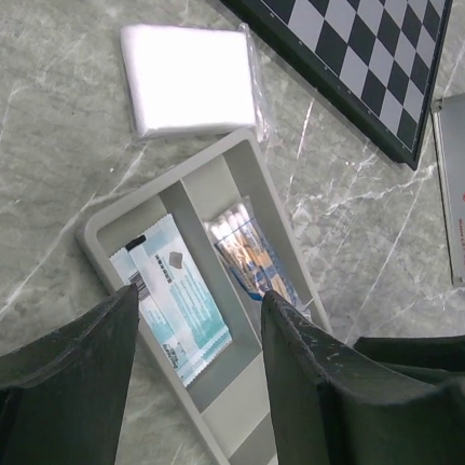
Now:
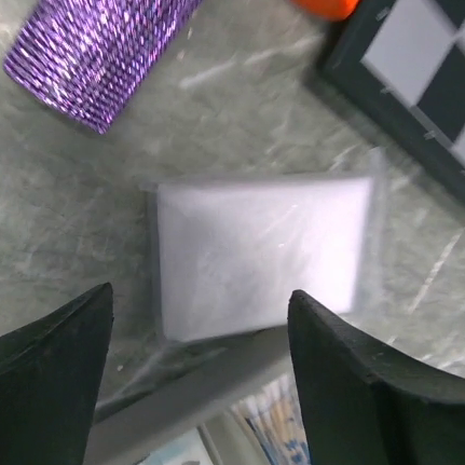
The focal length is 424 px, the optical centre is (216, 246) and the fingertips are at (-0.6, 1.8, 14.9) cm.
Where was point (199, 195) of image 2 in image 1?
[148, 29]
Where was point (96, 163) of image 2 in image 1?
[79, 17]
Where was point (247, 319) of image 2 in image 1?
[192, 119]
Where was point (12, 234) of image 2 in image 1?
[32, 56]
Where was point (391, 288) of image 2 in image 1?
[279, 136]
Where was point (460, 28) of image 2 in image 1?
out of view
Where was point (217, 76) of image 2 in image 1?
out of view
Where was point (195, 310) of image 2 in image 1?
[158, 108]
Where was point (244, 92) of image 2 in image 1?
out of view
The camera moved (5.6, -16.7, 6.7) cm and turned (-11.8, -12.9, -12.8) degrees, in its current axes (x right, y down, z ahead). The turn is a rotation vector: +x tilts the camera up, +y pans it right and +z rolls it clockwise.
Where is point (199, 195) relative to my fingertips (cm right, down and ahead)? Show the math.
Same point in image 1: (148, 29)
Lens distortion: small
Without the rotation = (148, 29) rotated by (11.8, 12.9, 12.8) degrees = (309, -97)
Parallax in y = -97 - 195 = -292 px
Pixels from centre = -97 - 246 = -343 px
Depth = (focal length · move down - pixels from centre · move ahead) / parallax = (424 · (-16.7) - (-343) · 6.7) / (-292) = (-7080.8 - (-2298.1)) / (-292) = -4782.7 / (-292) = 16.4 cm
Right of the camera = (x - centre x) · depth / focal length = (199 - 216) · 16.4 / 424 = -0.7 cm
Down from the camera = (y - centre y) · depth / focal length = (195 - 246) · 16.4 / 424 = -2.0 cm
From the fingertips = (right, down, depth) - fingertips = (-0.7, -2.0, 16.4) - (-0.6, 1.8, 14.9) = (-0.1, -3.8, 1.5) cm
Between the fingers? no
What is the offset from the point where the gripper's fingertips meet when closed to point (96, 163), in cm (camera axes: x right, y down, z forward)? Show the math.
Same point in image 1: (79, 17)
Lens distortion: small
Without the rotation = (79, 17) rotated by (11.8, 12.9, 12.8) degrees = (235, -118)
Parallax in y = -118 - 163 = -281 px
Pixels from centre = -118 - 246 = -364 px
Depth = (focal length · move down - pixels from centre · move ahead) / parallax = (424 · (-16.7) - (-364) · 6.7) / (-281) = (-7080.8 - (-2438.8)) / (-281) = -4642 / (-281) = 16.5 cm
Right of the camera = (x - centre x) · depth / focal length = (96 - 216) · 16.5 / 424 = -4.7 cm
Down from the camera = (y - centre y) · depth / focal length = (163 - 246) · 16.5 / 424 = -3.2 cm
From the fingertips = (right, down, depth) - fingertips = (-4.7, -3.2, 16.5) - (-0.6, 1.8, 14.9) = (-4.1, -5.0, 1.6) cm
Between the fingers? no
